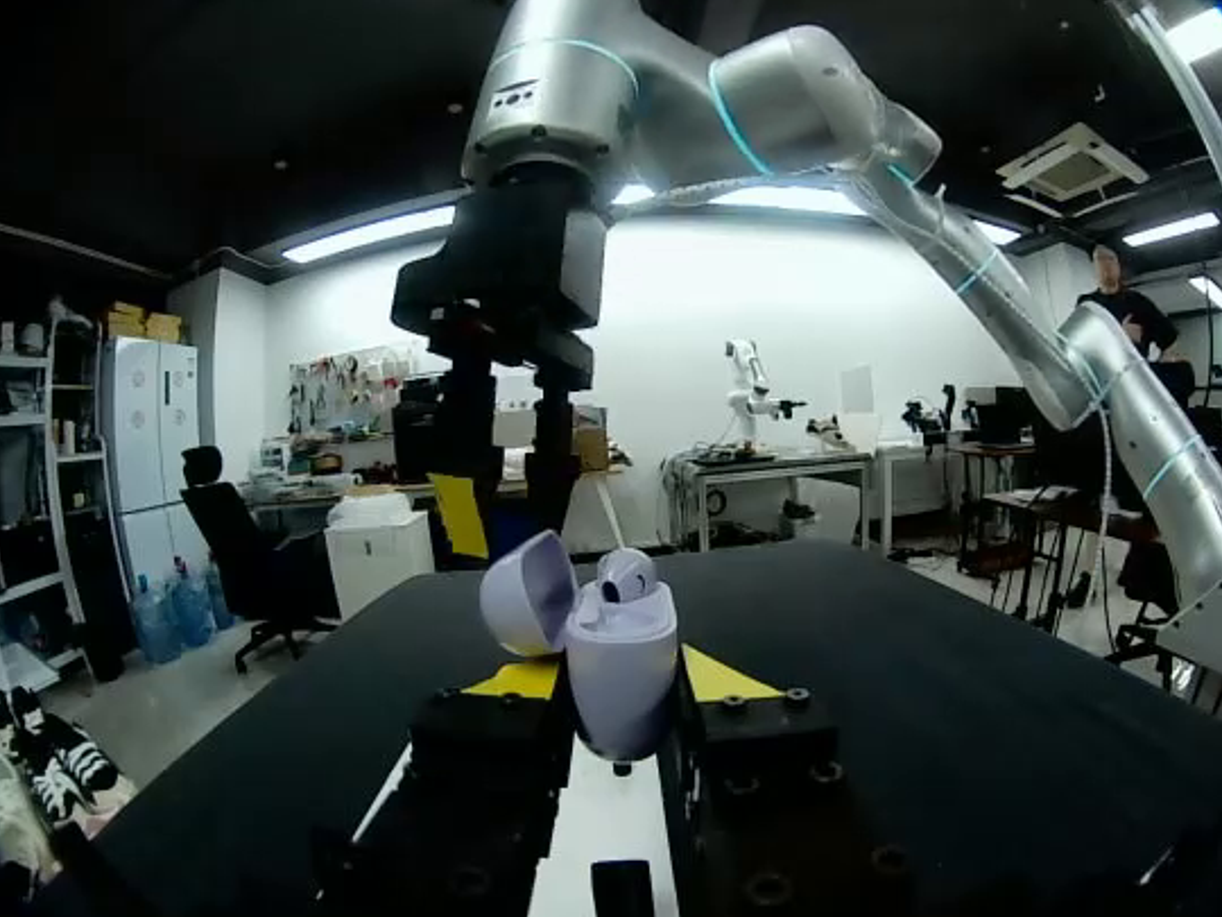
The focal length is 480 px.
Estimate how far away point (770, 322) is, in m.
3.114
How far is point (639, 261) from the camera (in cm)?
310.6
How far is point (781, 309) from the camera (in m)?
3.114
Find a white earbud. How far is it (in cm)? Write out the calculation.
Position in the image: (625, 573)
Edge pixels: (598, 575), (657, 575)
Span in the image = 657 − 598 = 59 px
Actual span ≈ 1.4 cm
Depth = focal length × actual span ÷ span in the image = 480 × 1.4 ÷ 59 = 11.4 cm
